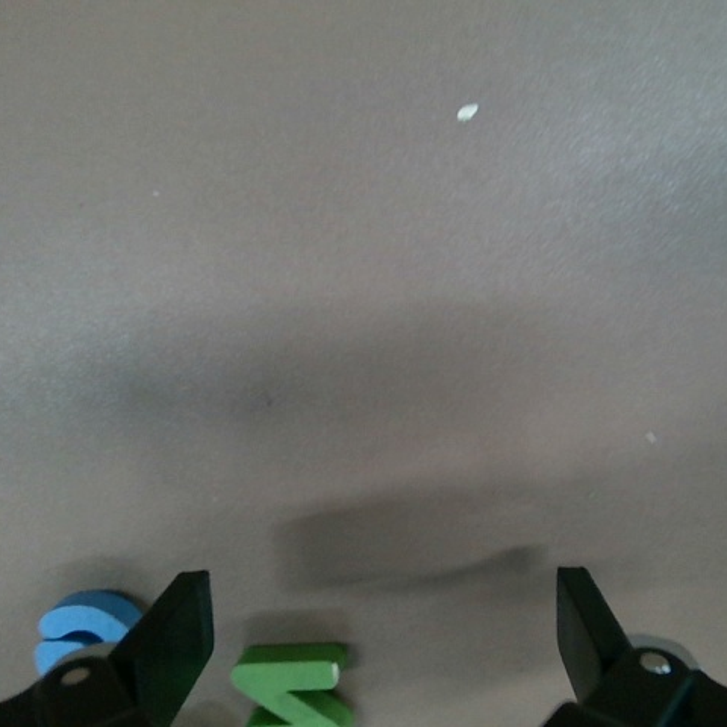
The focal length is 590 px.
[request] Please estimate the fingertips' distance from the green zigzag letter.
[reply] Roughly 4.4 centimeters.
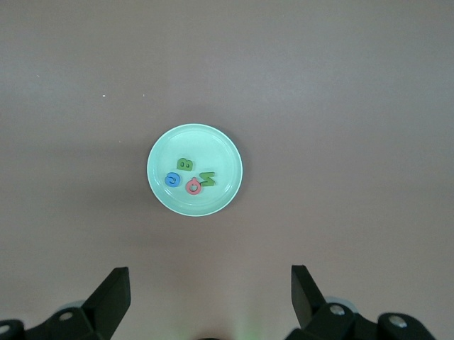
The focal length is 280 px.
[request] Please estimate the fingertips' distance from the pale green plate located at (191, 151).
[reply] Roughly 43.8 centimeters.
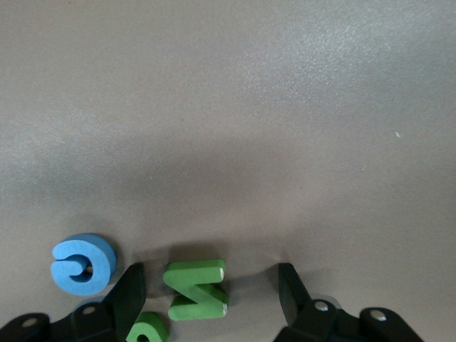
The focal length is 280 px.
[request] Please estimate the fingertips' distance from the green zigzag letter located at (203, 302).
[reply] Roughly 2.1 centimeters.
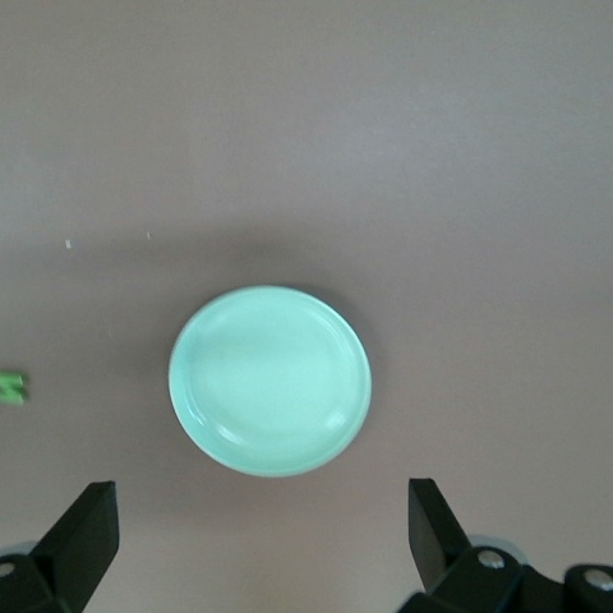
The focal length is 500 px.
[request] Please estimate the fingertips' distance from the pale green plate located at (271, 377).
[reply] Roughly 34.5 centimeters.
